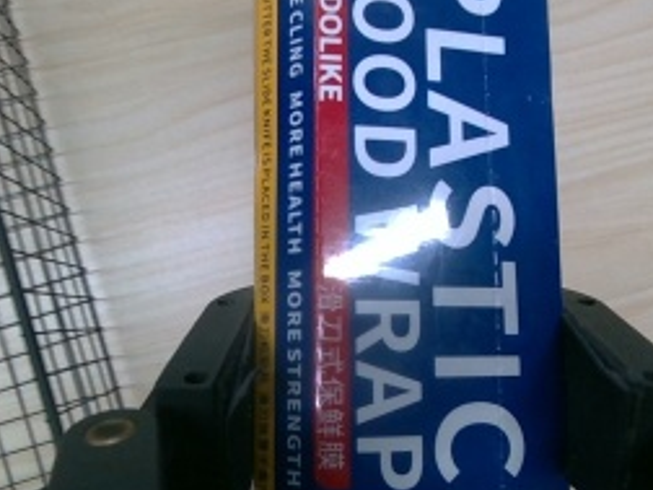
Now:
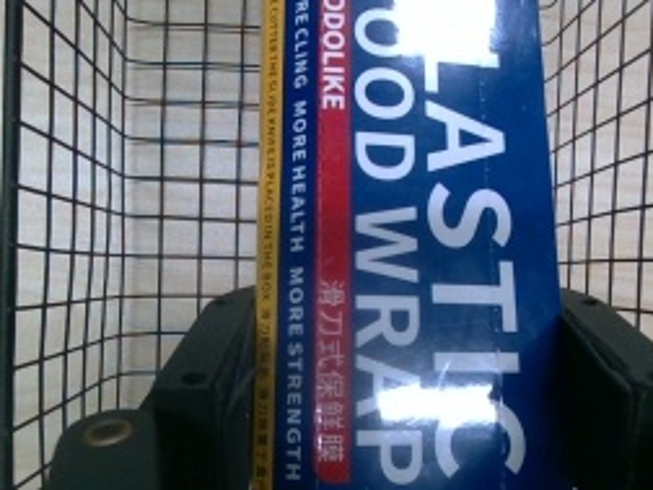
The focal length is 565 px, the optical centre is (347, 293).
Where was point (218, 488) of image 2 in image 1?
on the gripper
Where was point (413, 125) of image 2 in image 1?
moved
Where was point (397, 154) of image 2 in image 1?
moved
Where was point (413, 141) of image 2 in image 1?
moved
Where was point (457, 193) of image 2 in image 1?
moved
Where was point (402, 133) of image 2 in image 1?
moved
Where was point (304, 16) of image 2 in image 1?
moved
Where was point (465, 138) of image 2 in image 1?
moved
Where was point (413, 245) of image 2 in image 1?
moved
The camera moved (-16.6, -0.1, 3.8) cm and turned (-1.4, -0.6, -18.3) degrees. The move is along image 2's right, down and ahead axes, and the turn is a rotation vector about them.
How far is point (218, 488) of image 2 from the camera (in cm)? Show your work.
Match in image 1: it moves with the camera, so can't triangulate
Depth ~ 7.4 cm
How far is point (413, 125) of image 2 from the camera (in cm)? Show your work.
Match in image 1: it moved, so can't triangulate
Depth ~ 8.9 cm
